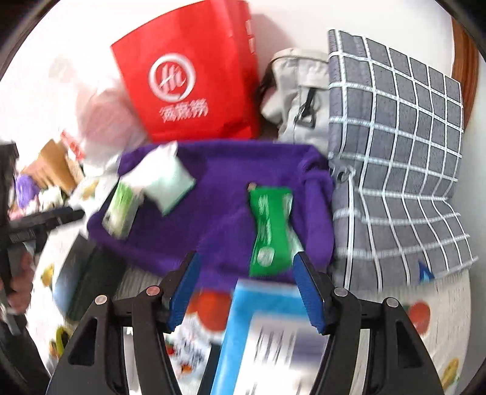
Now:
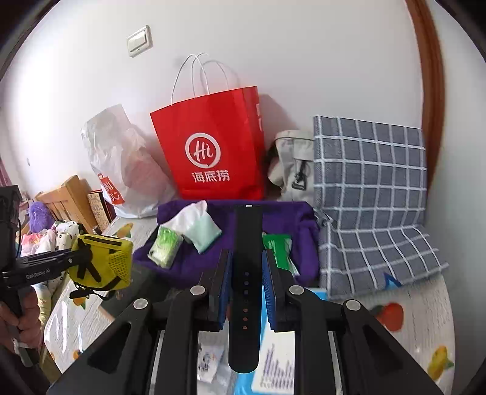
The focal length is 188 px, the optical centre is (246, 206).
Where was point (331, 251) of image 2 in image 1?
[353, 222]
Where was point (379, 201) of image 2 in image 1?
[413, 158]
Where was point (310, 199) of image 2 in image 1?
[320, 141]
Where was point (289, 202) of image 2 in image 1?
[290, 145]
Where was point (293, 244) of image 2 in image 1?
[294, 203]
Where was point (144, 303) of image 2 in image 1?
on the gripper
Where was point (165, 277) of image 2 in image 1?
[120, 252]
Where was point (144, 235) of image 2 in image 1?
[105, 194]
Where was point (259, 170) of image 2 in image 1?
[249, 100]
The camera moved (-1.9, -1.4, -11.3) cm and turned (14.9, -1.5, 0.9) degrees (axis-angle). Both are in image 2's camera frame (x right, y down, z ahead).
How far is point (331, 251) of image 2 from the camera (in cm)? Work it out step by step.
Same point in image 1: (353, 222)
Lens distortion: too large to triangulate
Depth by eye ≈ 27.0 cm
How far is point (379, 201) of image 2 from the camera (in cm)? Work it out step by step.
Same point in image 1: (413, 158)
Lens distortion: too large to triangulate
Depth by eye ≈ 29.2 cm
